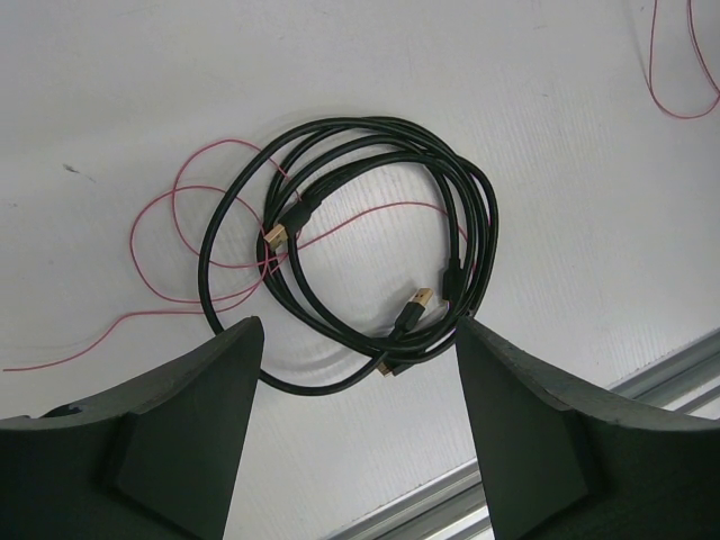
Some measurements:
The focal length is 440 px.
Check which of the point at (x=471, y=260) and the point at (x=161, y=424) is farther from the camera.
Depth comparison of the point at (x=471, y=260) and the point at (x=161, y=424): the farther is the point at (x=471, y=260).
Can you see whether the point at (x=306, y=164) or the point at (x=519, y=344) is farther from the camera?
Between the point at (x=519, y=344) and the point at (x=306, y=164), the one that lies farther from the camera is the point at (x=519, y=344).
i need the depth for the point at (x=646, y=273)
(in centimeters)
The point at (x=646, y=273) lies at roughly 33.9 cm from the camera.
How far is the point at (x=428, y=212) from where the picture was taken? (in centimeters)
The distance between the camera and the point at (x=428, y=212) comes out to 28.5 cm.
